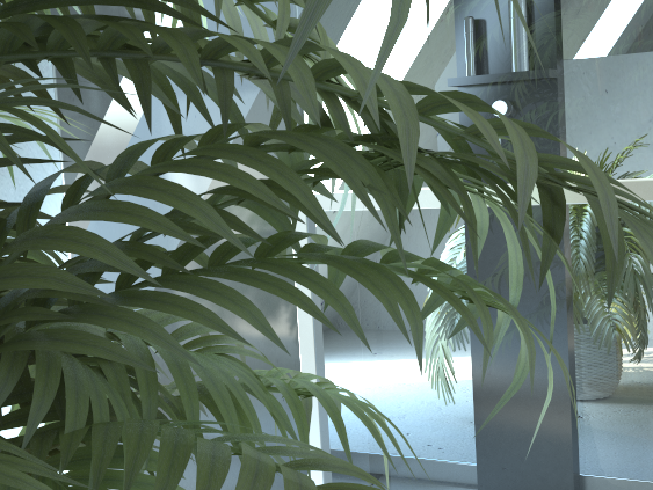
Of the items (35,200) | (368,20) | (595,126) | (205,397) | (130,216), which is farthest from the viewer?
(368,20)

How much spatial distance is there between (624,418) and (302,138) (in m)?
1.19

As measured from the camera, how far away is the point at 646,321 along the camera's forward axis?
153 cm

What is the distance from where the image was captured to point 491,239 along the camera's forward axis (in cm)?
162

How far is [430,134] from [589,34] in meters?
0.28

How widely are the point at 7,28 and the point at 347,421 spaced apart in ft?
4.51

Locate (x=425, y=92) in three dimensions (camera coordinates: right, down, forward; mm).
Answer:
(48, -75, 504)

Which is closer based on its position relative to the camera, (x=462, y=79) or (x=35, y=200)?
(x=35, y=200)

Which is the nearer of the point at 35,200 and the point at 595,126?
the point at 35,200

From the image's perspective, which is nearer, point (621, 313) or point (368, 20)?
point (621, 313)

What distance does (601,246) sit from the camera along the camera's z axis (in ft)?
5.07

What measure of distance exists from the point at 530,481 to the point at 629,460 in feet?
0.52

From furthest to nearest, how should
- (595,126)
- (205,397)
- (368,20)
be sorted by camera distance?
(368,20) > (595,126) > (205,397)

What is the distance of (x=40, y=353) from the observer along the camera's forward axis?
53cm

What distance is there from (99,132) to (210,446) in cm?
157

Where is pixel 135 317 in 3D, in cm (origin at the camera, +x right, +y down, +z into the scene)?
(-9, 4, 49)

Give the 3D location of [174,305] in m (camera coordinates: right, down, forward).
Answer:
(-0.07, 0.03, 0.49)

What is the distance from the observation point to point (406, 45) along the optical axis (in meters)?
1.65

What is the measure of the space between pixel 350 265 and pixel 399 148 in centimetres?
7

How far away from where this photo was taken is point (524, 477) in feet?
5.39

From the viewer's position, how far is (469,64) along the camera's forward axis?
1606 millimetres

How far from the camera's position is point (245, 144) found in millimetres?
546

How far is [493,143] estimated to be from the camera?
0.45 m
